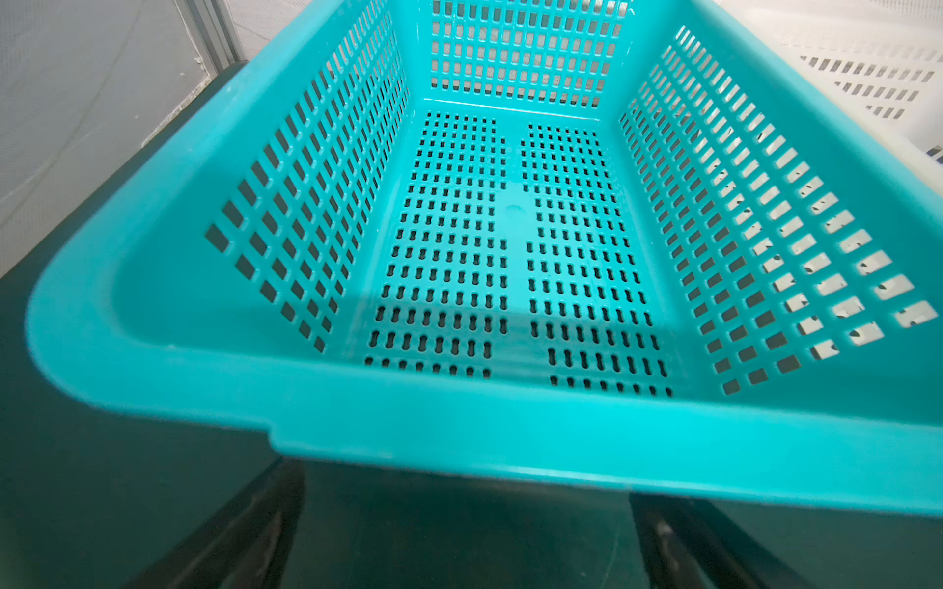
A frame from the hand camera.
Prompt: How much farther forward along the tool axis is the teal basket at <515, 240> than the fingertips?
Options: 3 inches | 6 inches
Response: 6 inches

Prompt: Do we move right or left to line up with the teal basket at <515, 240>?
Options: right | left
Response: right

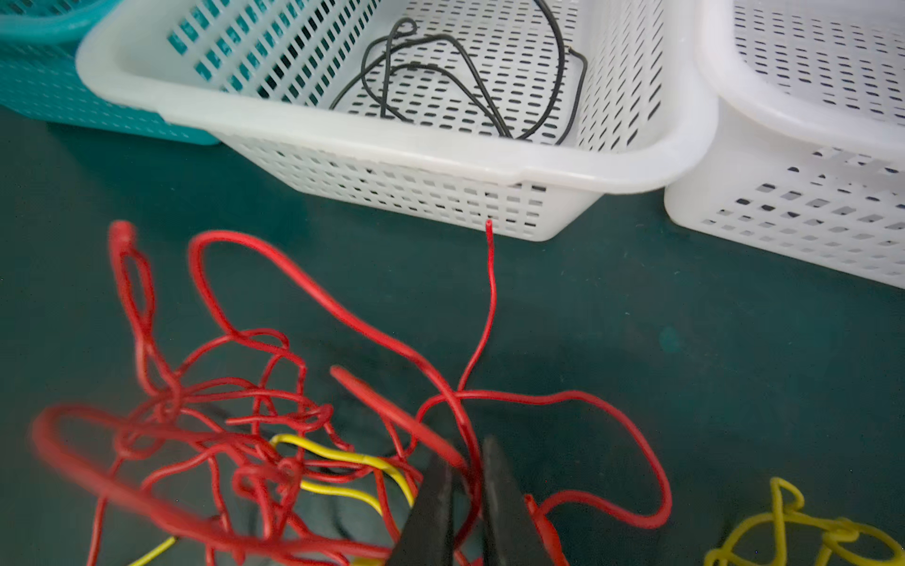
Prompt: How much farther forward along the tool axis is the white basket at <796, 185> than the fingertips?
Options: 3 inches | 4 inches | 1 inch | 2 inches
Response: 3 inches

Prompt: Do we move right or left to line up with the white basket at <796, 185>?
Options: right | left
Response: right

